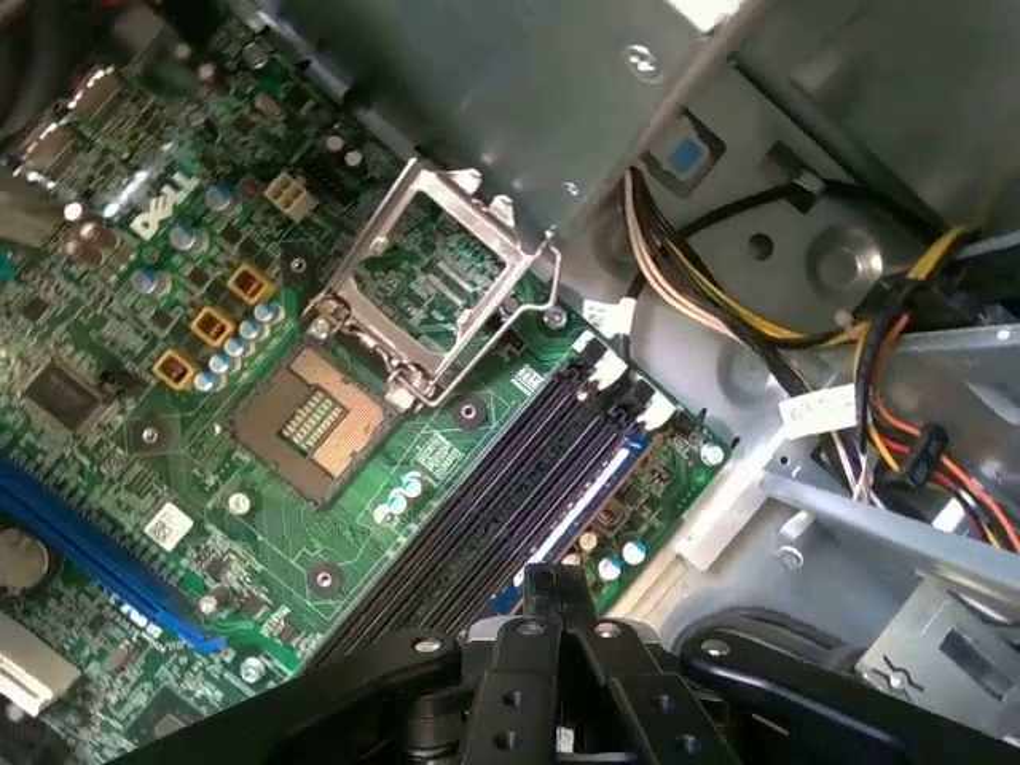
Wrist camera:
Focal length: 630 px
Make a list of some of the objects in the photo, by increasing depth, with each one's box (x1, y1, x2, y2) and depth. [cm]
blue expansion slot: [0, 461, 225, 653], 19.6 cm
green computer motherboard: [0, 14, 727, 763], 20.0 cm
blue expansion slot: [483, 432, 653, 617], 20.1 cm
metal CPU socket bracket: [306, 158, 561, 408], 20.7 cm
black RAM slot: [405, 410, 626, 633], 21.0 cm
black RAM slot: [311, 362, 590, 666], 21.0 cm

